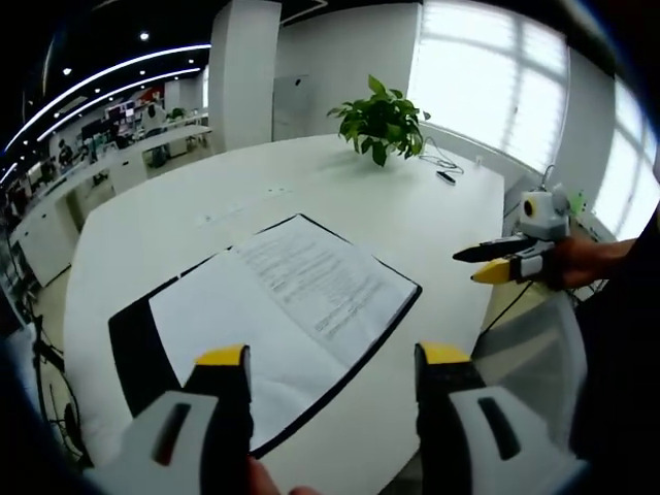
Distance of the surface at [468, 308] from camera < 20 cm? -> No
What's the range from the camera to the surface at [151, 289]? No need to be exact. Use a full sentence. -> The surface at [151, 289] appears at a camera distance of 29 cm.
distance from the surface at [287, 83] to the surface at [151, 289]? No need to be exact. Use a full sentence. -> Taking depth into account, the surface at [287, 83] and the surface at [151, 289] are 354 cm apart.
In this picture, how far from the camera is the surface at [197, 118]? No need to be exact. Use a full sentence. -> Measured from the camera, the surface at [197, 118] is 362 cm away.
